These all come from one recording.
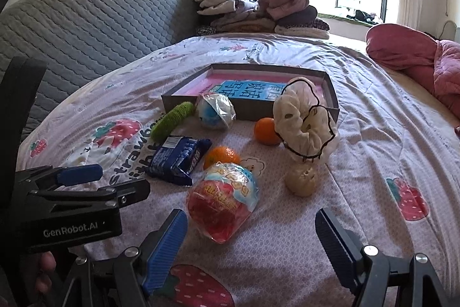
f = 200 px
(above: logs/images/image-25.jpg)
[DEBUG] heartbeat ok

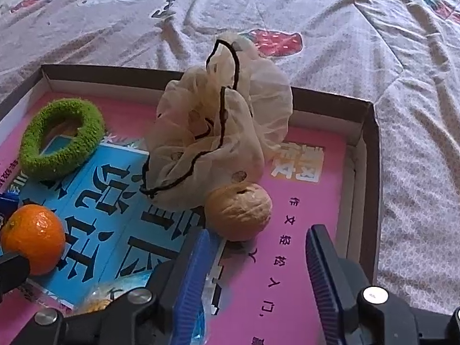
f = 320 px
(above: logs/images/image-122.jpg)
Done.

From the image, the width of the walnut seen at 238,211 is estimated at 34 millimetres.
